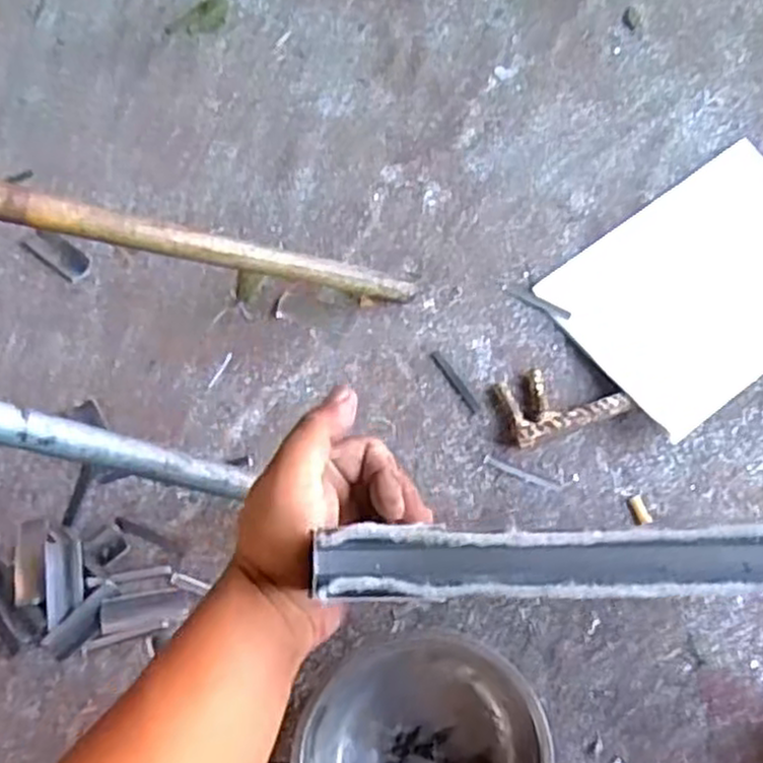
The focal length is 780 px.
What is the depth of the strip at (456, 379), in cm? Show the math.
Edges: (432, 351), (478, 412)
Physical size ~ 7.6 cm
Size in the image = sqrt((478 - 432)**2 + (412 - 351)**2) = 76 px
Distance = focal length * physical size / size in the image = 780 * 7.6 / 76 = 78.0 cm
